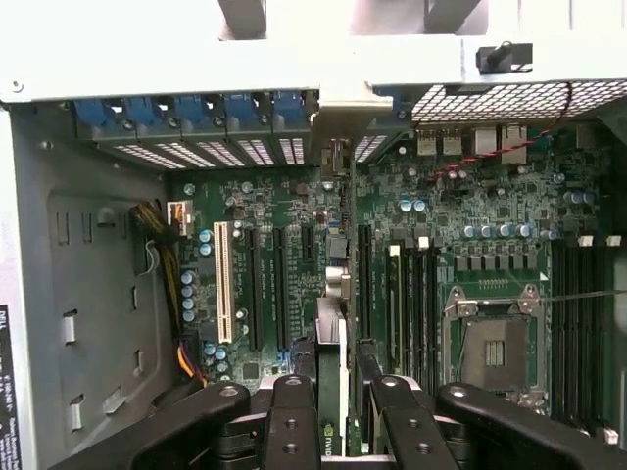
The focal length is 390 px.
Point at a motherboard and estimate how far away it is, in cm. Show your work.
Pixel: (460, 278)
Opposite edges: (181, 275), (607, 270)
Size in pixels = √((607 − 181)² + (275 − 270)²) = 426 px
Physical size ≈ 31.2 cm
Depth = focal length × physical size / size in pixels = 390 × 31.2 / 426 = 28.6 cm
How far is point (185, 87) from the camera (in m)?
0.130
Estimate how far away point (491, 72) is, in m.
0.132
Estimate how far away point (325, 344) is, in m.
0.139
